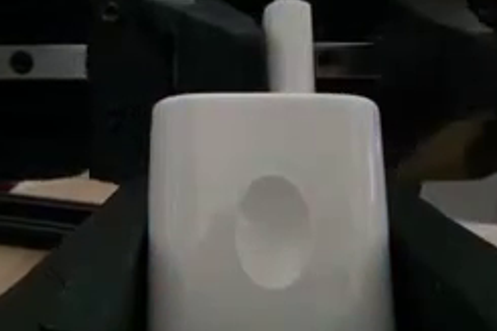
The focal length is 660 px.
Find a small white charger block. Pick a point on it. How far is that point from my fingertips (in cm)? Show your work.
Where the fingertips would meet: at (257, 206), depth ≈ 10.9 cm
Small white charger block: at (270, 309), depth ≈ 8.1 cm
Forward = object depth − fingertip depth = 8.1 − 10.9 = -2.8 cm
Right of the fingertips ≈ -0.1 cm
Down from the fingertips ≈ 0.8 cm
Distance = √(forward² + right² + down²) = √((-2.8)² + (-0.1)² + 0.8²) = 2.9 cm
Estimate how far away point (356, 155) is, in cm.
8.5
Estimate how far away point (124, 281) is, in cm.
7.3
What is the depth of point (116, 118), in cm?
16.2
